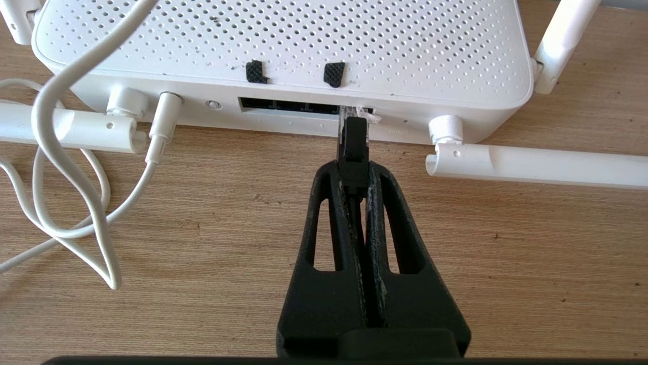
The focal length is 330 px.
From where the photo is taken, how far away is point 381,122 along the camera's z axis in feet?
0.465

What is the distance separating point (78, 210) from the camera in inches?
5.40

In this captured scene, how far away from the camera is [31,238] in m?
0.131

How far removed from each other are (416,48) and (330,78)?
39 mm

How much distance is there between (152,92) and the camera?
130 millimetres

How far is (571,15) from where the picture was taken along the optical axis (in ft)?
0.387

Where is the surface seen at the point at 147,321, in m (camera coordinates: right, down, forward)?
(-0.067, 0.051, 0.123)

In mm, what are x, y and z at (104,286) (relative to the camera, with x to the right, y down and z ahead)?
(-85, 39, 127)

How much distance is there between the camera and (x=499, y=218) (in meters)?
0.148

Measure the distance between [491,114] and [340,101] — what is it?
0.199ft

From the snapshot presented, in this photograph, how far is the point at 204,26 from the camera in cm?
12.9

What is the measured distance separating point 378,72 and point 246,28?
0.180ft

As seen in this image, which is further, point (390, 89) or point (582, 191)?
point (582, 191)

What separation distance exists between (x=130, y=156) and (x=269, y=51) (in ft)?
0.255

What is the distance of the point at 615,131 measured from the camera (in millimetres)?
168

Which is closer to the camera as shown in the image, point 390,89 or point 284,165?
point 390,89
